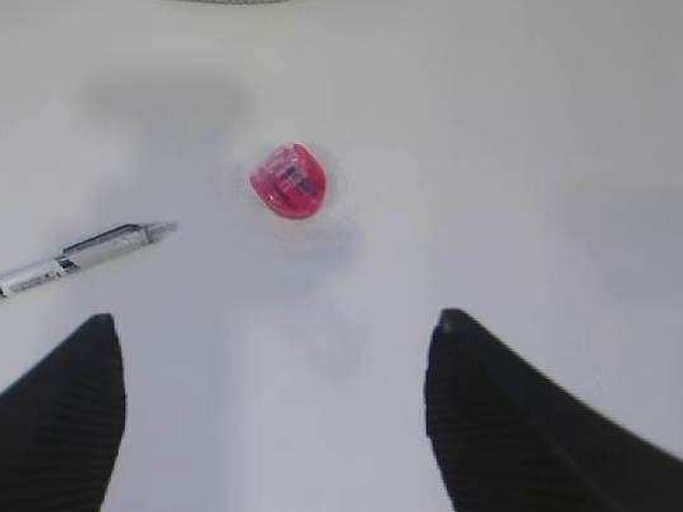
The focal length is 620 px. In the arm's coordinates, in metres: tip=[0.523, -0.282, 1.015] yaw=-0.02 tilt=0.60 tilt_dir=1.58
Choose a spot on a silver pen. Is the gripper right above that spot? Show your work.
Silver pen: at (128, 238)
Spot straight below the gripper: (272, 317)
Error right in the image ≈ -0.081 m
Error up in the image ≈ 0.044 m
Image right, in the arm's axes = (cos(yaw), sin(yaw)) = (cos(-0.02), sin(-0.02)) = (1.000, -0.020)
Image up, in the arm's axes = (-sin(yaw), cos(yaw)) = (0.020, 1.000)
Move = error right * image right + error up * image up = -0.081 * (1.000, -0.020) + 0.044 * (0.020, 1.000) = (-0.080, 0.046) m
Goal = tip + move = (0.523, -0.282) + (-0.080, 0.046) = (0.443, -0.236) m
Distance to move = sqrt((-0.080)^2 + 0.046^2) = 0.092 m
Lined up (within 0.02 m)? 0.092 >= 0.02, so no
